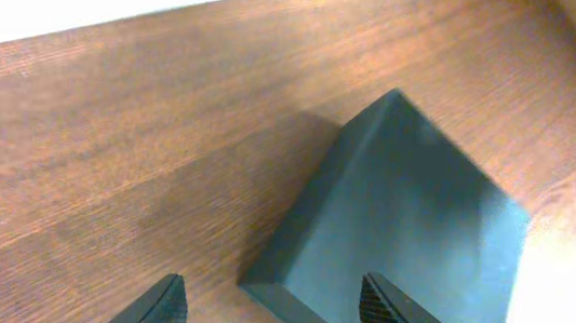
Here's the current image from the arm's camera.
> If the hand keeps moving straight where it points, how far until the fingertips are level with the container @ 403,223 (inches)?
5.7 inches
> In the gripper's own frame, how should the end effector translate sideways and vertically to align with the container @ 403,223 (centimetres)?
9.6 centimetres to the right, then 7.9 centimetres down
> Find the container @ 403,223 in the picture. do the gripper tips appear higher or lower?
lower
